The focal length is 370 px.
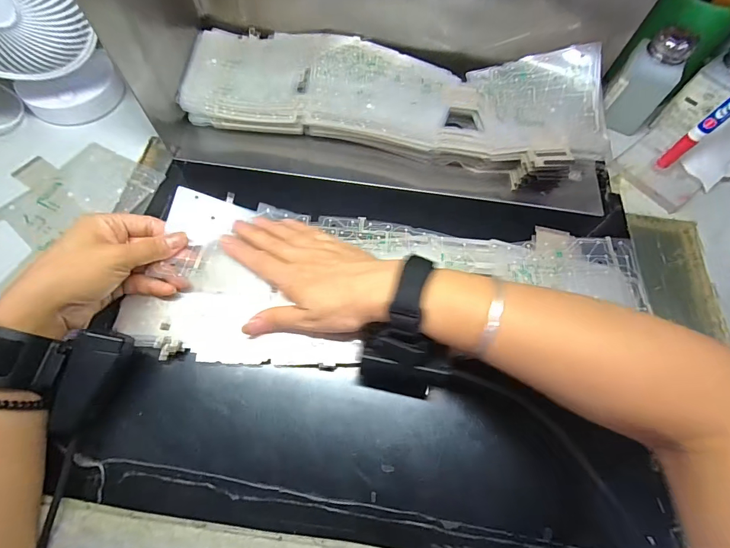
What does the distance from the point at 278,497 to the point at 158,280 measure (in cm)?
19.9

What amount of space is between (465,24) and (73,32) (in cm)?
38.5

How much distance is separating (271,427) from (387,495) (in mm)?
101

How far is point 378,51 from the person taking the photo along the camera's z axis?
42.4cm

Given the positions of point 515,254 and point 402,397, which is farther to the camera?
point 515,254

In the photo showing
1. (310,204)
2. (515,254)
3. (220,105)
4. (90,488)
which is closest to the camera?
(90,488)

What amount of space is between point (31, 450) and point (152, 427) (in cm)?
7.2

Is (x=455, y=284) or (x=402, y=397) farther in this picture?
(x=402, y=397)

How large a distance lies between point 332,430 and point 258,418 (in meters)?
0.060

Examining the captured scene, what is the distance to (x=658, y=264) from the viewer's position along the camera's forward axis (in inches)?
14.86

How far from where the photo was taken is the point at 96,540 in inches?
10.12

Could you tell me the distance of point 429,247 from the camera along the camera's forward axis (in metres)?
0.358

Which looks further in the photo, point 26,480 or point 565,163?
point 565,163

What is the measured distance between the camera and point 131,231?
12.29 inches

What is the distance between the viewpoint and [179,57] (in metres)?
0.396

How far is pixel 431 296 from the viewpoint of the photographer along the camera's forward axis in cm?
25.6

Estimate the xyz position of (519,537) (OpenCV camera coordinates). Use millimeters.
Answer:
(113, 192, 271)

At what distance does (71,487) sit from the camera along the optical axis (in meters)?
0.265

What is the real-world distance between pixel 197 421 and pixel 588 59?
1.721ft

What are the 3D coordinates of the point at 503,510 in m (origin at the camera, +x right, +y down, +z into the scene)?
(0.103, 0.177, 0.277)

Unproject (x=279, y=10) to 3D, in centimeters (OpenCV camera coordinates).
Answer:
(-9.6, -29.3, 41.4)

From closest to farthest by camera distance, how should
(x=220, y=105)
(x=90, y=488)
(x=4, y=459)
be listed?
(x=4, y=459), (x=90, y=488), (x=220, y=105)

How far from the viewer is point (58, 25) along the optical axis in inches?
13.12
